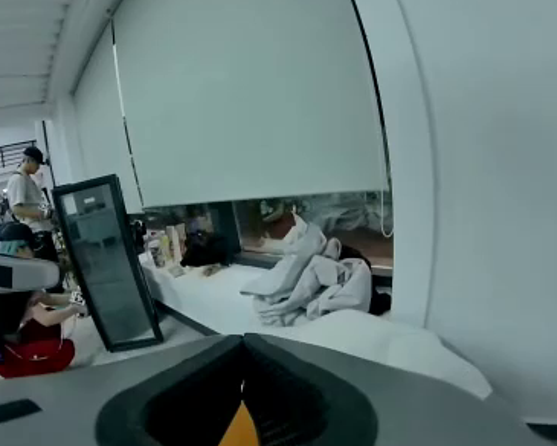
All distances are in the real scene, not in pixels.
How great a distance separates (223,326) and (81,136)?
3091 millimetres

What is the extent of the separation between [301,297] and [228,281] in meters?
0.537

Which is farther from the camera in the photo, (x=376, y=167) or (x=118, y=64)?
(x=118, y=64)

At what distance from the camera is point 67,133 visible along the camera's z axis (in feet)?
7.440

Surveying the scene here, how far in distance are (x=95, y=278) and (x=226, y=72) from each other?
4.166ft

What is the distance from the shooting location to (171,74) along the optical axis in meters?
1.055

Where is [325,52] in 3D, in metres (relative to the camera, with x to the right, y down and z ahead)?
(0.168, -0.552, 0.655)

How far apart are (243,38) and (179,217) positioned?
119.0 cm

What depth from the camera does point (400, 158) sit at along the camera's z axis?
48.3 centimetres

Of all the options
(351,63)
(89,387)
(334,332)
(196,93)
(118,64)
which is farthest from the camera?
(118,64)

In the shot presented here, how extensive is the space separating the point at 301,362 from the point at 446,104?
55.1cm

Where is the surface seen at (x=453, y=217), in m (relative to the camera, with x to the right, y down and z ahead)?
(0.387, -0.010, 0.456)

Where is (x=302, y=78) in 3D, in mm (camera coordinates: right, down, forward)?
(94, -496, 725)

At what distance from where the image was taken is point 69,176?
7.901 ft

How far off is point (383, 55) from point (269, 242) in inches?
40.52

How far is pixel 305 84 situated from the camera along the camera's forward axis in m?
0.728

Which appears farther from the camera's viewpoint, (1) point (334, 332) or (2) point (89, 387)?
(1) point (334, 332)

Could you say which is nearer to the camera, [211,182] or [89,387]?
[89,387]

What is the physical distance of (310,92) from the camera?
2.394 feet

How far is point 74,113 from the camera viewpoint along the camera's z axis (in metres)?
2.294

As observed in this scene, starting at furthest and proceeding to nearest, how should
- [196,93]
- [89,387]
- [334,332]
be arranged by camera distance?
[196,93], [334,332], [89,387]

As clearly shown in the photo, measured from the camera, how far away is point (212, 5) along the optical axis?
78.8 cm

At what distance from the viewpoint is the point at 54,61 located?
1656mm
